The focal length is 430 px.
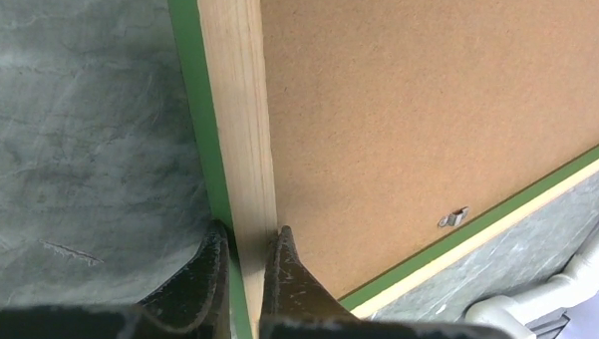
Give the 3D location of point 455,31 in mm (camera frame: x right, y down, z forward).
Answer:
(57, -50, 161)

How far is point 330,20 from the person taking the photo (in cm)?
12.6

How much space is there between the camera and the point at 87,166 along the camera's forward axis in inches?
4.41

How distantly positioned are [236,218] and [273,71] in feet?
0.149

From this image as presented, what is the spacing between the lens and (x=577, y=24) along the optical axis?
209 millimetres

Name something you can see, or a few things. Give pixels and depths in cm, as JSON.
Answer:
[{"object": "brown backing board", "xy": [471, 70], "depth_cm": 17.9}, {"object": "counter", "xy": [24, 119], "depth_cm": 9.8}]

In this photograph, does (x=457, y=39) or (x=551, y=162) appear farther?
(x=551, y=162)

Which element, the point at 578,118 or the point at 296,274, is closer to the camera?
the point at 296,274

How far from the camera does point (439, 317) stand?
0.336m

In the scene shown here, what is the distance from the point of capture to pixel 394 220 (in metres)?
0.203

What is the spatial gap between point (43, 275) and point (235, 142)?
70 millimetres

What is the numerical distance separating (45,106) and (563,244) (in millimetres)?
467

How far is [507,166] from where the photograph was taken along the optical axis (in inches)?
9.60

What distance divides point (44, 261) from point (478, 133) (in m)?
0.187

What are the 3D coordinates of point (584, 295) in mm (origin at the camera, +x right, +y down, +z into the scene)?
(300, 133, 463)

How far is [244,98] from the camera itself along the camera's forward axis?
0.113 m

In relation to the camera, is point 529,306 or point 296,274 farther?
point 529,306

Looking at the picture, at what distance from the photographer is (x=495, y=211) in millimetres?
262
